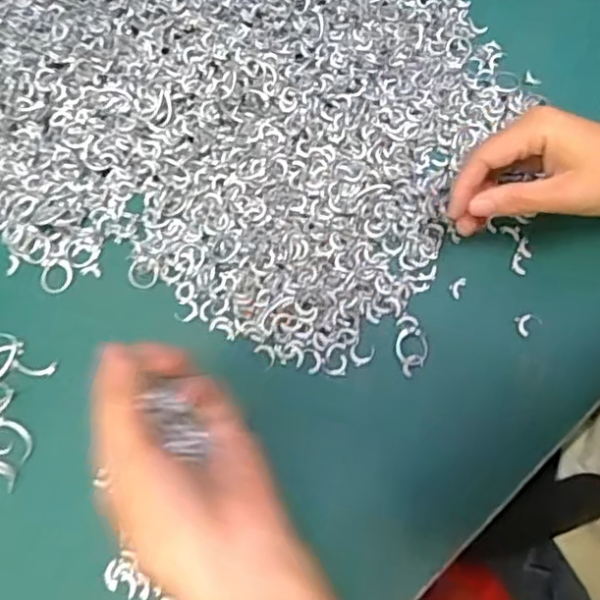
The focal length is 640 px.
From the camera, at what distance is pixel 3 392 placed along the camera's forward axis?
431mm

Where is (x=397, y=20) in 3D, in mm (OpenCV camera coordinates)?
(78, -223, 470)

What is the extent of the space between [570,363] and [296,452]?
0.574ft

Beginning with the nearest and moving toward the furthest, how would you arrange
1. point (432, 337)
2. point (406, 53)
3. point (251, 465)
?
point (251, 465) → point (432, 337) → point (406, 53)

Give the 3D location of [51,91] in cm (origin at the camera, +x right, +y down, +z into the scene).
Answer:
(-17.9, -15.3, 45.0)

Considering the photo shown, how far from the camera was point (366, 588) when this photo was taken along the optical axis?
39.1 cm

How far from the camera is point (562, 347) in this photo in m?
0.405

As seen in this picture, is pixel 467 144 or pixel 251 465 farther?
pixel 467 144

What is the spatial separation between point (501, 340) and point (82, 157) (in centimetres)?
31.2

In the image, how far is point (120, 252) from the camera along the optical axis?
448 millimetres

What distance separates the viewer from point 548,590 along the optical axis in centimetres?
51.7

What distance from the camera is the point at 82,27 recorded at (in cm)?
46.4

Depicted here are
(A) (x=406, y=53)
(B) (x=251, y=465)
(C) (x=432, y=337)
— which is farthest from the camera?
(A) (x=406, y=53)

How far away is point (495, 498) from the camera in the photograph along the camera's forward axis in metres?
0.403

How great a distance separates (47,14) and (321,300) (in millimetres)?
314

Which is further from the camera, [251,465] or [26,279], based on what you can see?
[26,279]

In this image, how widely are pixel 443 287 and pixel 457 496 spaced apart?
0.399ft

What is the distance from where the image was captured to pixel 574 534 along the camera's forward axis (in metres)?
0.457

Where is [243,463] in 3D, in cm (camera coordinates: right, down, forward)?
(-2.5, 7.0, 31.9)

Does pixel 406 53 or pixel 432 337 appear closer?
pixel 432 337

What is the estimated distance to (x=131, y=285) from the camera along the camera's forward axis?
44.1cm

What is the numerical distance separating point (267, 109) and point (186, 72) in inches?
2.57

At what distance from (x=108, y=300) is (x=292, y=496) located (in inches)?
6.70
